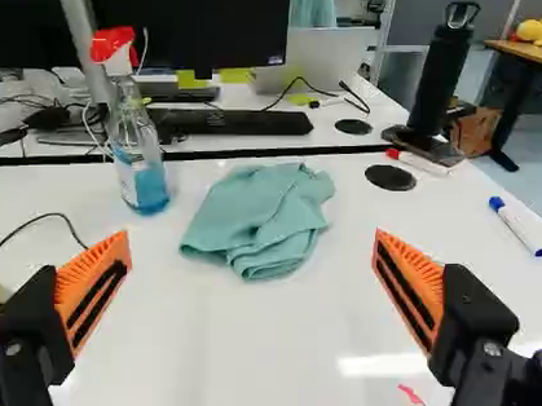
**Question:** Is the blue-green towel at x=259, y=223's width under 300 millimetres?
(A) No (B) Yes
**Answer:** B

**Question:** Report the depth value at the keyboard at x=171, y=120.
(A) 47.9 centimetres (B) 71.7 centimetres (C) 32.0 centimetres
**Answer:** B

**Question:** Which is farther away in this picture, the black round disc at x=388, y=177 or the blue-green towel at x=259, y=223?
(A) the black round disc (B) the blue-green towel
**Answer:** A

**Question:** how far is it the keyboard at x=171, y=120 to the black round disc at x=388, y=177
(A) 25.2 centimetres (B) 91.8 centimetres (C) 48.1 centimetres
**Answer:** C

